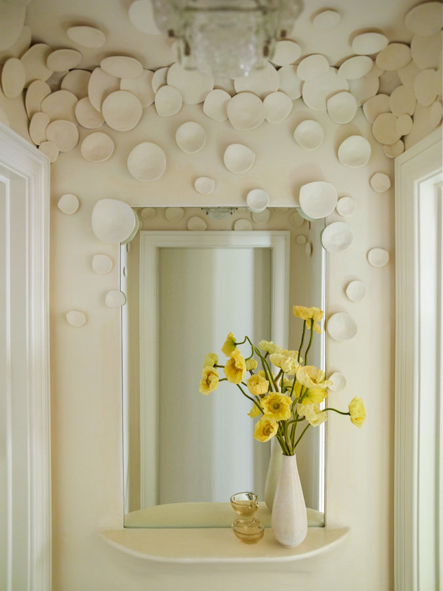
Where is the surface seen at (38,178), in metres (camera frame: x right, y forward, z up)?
(-0.55, 1.38, 0.35)

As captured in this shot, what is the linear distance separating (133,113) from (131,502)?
1236 millimetres

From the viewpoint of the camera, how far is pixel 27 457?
4.44 feet

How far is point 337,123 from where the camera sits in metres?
1.45

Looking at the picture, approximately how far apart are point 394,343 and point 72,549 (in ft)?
4.04

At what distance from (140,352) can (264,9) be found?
40.5 inches

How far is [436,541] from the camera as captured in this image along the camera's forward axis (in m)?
1.38

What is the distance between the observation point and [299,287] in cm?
148

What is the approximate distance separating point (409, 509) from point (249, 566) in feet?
1.72

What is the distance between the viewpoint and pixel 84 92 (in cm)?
142

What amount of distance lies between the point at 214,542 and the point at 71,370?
2.29 ft

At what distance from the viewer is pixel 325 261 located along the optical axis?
147 centimetres

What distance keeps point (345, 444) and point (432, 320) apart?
481 millimetres

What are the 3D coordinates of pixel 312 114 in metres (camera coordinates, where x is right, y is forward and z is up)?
(0.29, 1.45, 0.57)

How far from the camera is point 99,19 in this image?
3.93 ft

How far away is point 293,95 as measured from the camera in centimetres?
142

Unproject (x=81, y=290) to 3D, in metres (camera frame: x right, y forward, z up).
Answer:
(-0.45, 1.46, 0.02)

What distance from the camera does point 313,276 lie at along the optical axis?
148 centimetres
